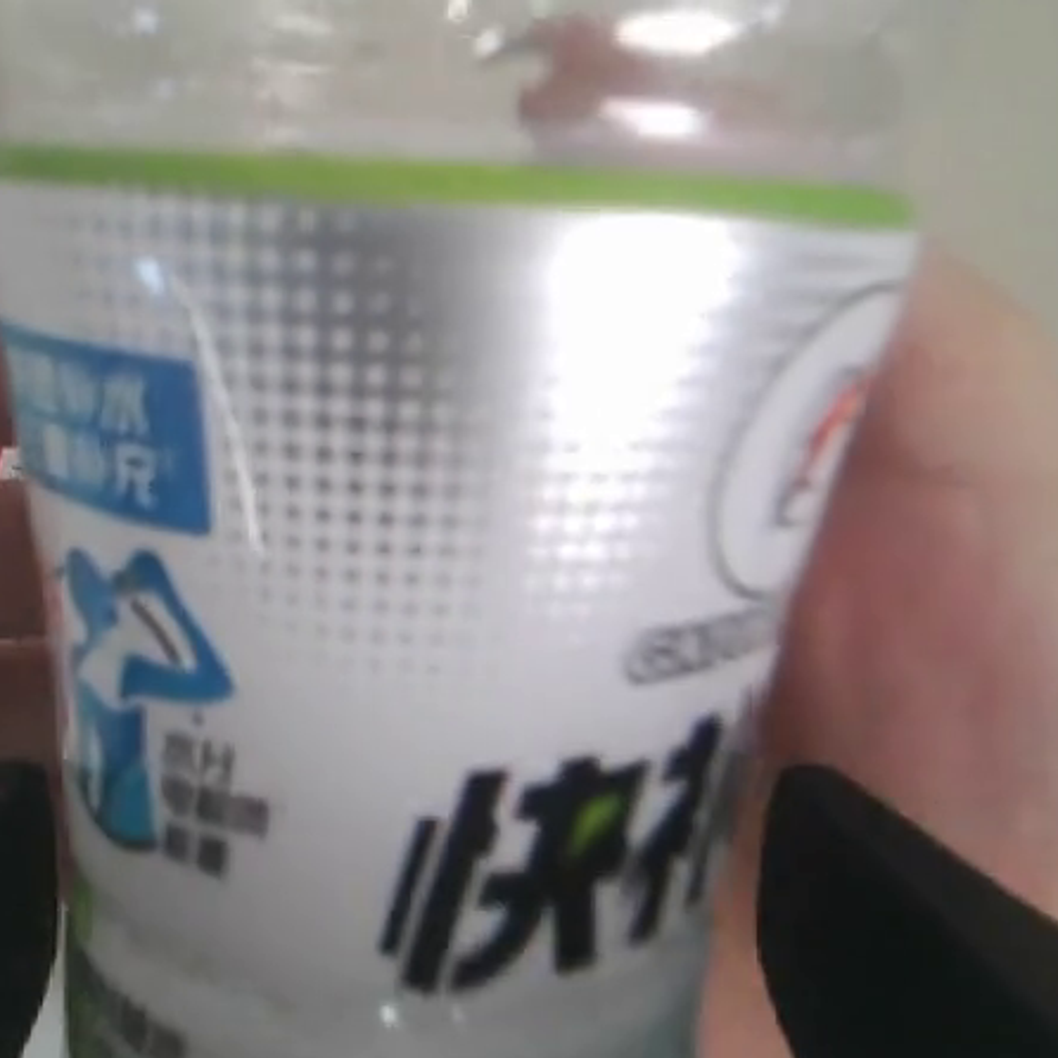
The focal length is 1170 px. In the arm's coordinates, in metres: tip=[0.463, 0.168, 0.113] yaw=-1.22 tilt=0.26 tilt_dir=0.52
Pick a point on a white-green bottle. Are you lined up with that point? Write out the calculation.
White-green bottle: at (349, 867)
Going straight down, the gripper lands at: (400, 832)
Gap right in the picture ~ -0.002 m
Gap up in the picture ~ 0.012 m (as if seen from straight overhead; perspective puts the point's pixel below the landing spot)
Picture right, in the arm's axes = (cos(yaw), sin(yaw)) = (cos(-1.22), sin(-1.22)) = (0.344, -0.939)
Picture up, in the arm's axes = (-sin(yaw), cos(yaw)) = (0.939, 0.344)
Move = gap right * picture right + gap up * picture up = -0.002 * (0.344, -0.939) + 0.012 * (0.939, 0.344) = (0.011, 0.006) m
Goal = tip + move = (0.463, 0.168) + (0.011, 0.006) = (0.474, 0.174) m
Length of the move = sqrt(0.011**2 + 0.006**2) = 0.013 m
Lined up (within 0.02 m)? 0.013 < 0.02, so yes
